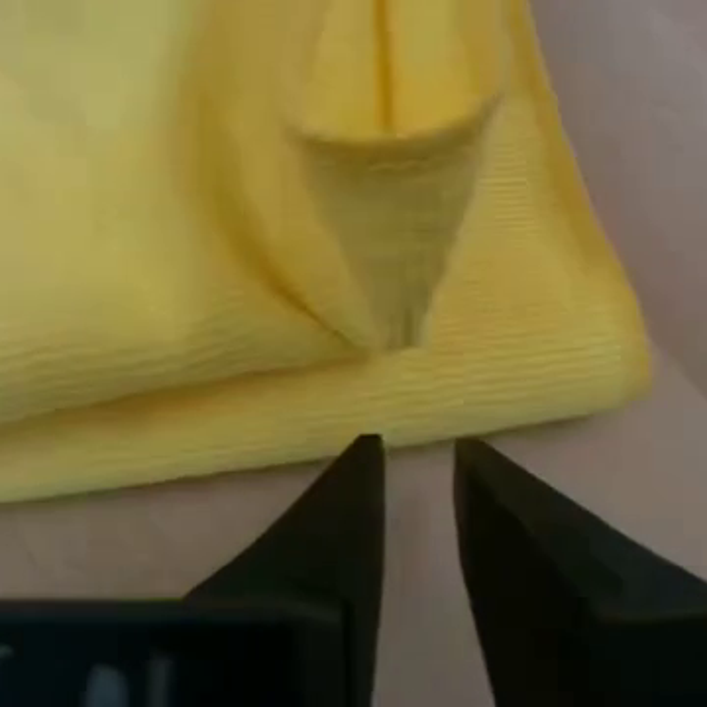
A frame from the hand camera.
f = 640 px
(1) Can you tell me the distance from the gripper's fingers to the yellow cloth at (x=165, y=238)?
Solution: about 0.063 metres
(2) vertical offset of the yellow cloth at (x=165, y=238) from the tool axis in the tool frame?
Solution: up 0.034 metres
